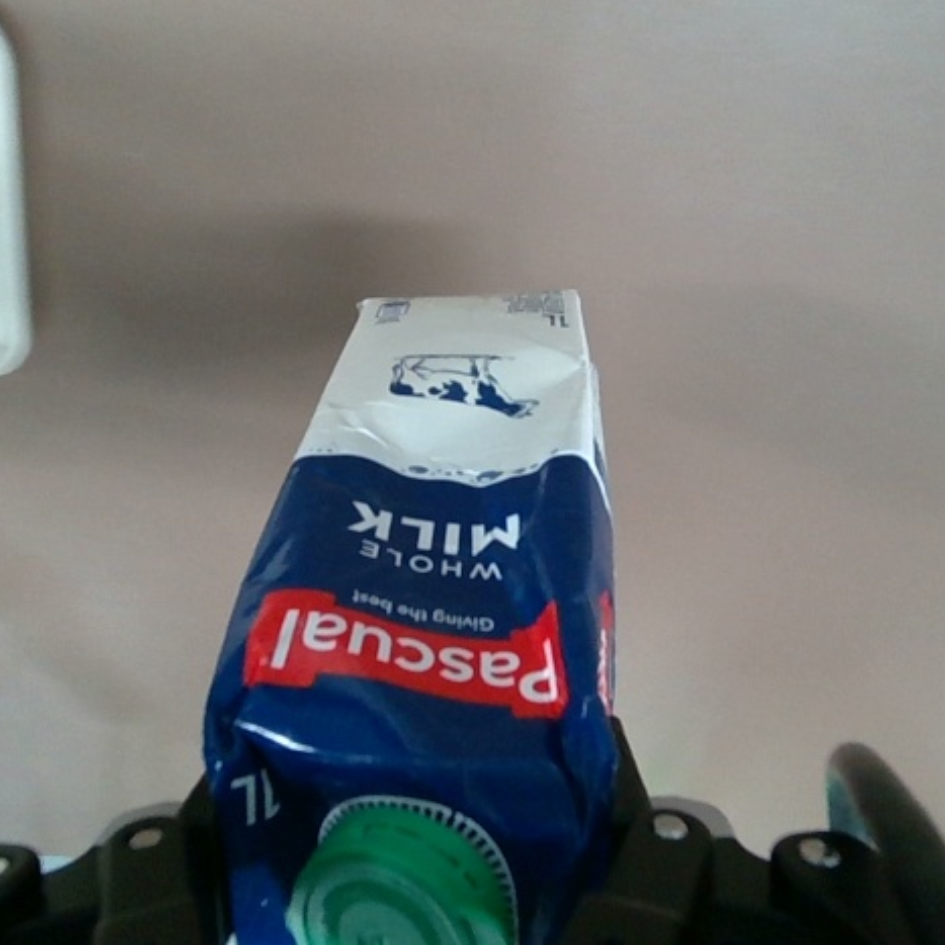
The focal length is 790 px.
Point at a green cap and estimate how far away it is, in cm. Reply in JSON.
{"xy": [391, 875], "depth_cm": 10.5}
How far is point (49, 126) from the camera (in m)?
0.427
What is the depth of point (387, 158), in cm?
42.6
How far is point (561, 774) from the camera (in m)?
0.109
